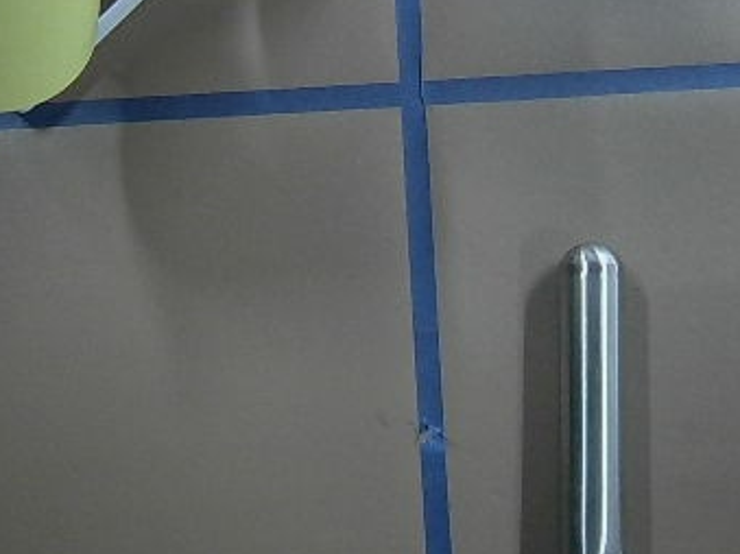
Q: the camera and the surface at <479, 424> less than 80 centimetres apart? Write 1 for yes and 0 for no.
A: 1
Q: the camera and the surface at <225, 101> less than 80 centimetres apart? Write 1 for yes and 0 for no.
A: 1
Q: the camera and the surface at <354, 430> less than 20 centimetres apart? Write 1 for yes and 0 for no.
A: 0
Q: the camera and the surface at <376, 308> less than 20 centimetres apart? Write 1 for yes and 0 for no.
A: 0
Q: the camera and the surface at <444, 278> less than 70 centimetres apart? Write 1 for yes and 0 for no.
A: 1
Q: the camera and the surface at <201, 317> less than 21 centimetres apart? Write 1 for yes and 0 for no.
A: 0
